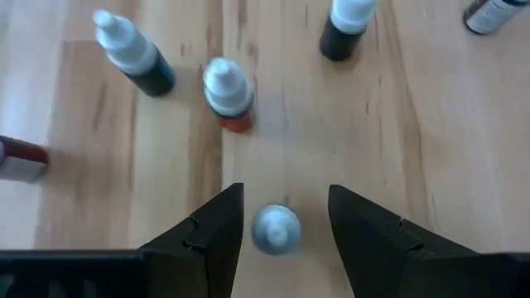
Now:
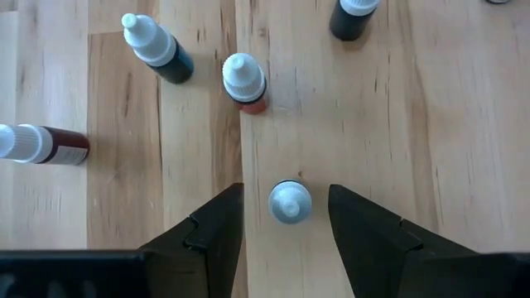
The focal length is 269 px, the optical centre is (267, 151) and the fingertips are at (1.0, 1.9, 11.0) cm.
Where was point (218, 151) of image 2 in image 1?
[196, 172]
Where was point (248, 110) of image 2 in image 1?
[231, 127]
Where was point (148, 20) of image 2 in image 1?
[127, 22]
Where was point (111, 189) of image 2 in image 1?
[68, 209]
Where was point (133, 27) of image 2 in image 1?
[108, 26]
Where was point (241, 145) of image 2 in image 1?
[222, 166]
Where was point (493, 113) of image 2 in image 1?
[486, 140]
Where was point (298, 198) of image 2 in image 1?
[285, 223]
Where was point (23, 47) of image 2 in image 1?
out of view
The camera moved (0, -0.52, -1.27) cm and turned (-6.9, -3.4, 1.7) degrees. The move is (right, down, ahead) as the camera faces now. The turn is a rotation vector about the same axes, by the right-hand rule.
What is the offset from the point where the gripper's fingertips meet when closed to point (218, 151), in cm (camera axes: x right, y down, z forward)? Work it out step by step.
Same point in image 1: (196, 172)
Lens distortion: small
With the camera's turn undone = (196, 172) rotated by (6.9, 3.4, -1.7) degrees = (213, 141)
Parallax in y = 141 - 151 = -10 px
Pixels from centre = 141 - 151 = -10 px
Depth = (focal length × move down - pixels from centre × move ahead) / parallax = (269 × (-0.52) - (-10) × (-1.27)) / (-10) = (-139.88 - 12.7) / (-10) = -152.58 / (-10) = 15.3 cm
Right of the camera = (x - centre x) × depth / focal length = (218 - 267) × 15.3 / 269 = -2.8 cm
Down from the camera = (y - centre y) × depth / focal length = (151 - 151) × 15.3 / 269 = 0.0 cm
Offset = (right, down, depth) - fingertips = (-2.8, 0.0, 15.3) - (1.0, 1.9, 11.0) = (-3.8, -1.9, 4.3) cm
Between the fingers? no
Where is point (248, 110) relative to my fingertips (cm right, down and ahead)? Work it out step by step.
Same point in image 1: (231, 127)
Lens distortion: small
With the camera's turn undone = (231, 127) rotated by (6.9, 3.4, -1.7) degrees = (245, 95)
Parallax in y = 95 - 110 = -15 px
Pixels from centre = 95 - 151 = -56 px
Depth = (focal length × move down - pixels from centre × move ahead) / parallax = (269 × (-0.52) - (-56) × (-1.27)) / (-15) = (-139.88 - 71.12) / (-15) = -211 / (-15) = 14.1 cm
Right of the camera = (x - centre x) × depth / focal length = (248 - 267) × 14.1 / 269 = -1.0 cm
Down from the camera = (y - centre y) × depth / focal length = (110 - 151) × 14.1 / 269 = -2.1 cm
Offset = (right, down, depth) - fingertips = (-1.0, -2.1, 14.1) - (1.0, 1.9, 11.0) = (-2.0, -4.0, 3.1) cm
Between the fingers? no
